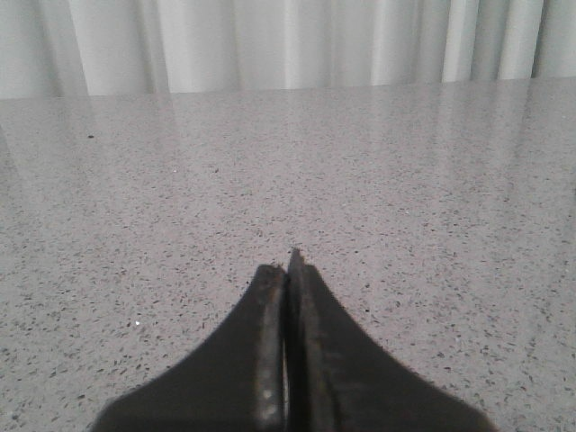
Q1. In this picture, how far from the camera is the point at (232, 56) (cm)? A rough figure will do. Write numbers in words.
A1. Sixty-nine centimetres.

Q2. In this picture, how far from the camera is the point at (86, 73) (cm)? A rough figure will do. Write numbers in words.
A2. Sixty-seven centimetres.

Q3. In this picture, how far from the camera is the point at (349, 288) (cm)? A rough figure will do. Write numbers in words.
A3. Twenty-four centimetres.

Q4. In this picture, how far from the camera is the point at (54, 155) (cm)? A rough figure will do. Write numbers in words.
A4. Forty-five centimetres.

Q5. In this picture, how far from the camera is the point at (494, 237) (cm)? A rough figure will do. Write numbers in words.
A5. Twenty-eight centimetres.

Q6. In this picture, how far from the camera is the point at (206, 179) (cm)? A rough figure will do. Write numbers in words.
A6. Thirty-eight centimetres.

